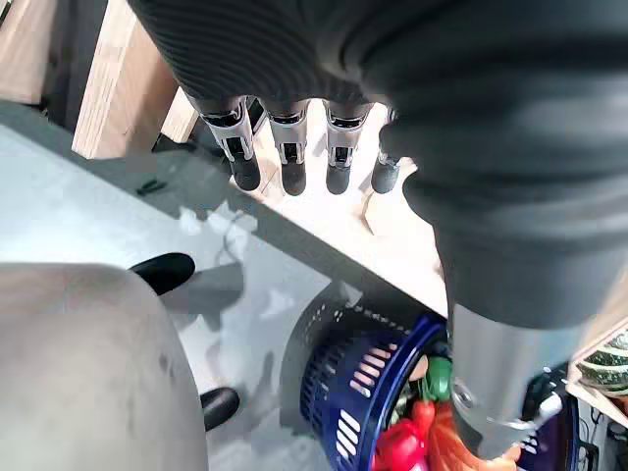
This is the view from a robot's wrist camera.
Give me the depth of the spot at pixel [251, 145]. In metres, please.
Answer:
Around 0.145 metres
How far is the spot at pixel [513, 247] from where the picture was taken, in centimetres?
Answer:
Around 5.3 centimetres
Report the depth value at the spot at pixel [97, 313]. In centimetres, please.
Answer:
Around 14.4 centimetres
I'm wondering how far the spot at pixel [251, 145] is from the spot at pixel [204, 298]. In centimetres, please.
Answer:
Around 53.9 centimetres
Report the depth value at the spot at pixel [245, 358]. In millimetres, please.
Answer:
Around 659 millimetres
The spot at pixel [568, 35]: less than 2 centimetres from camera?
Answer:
Nope
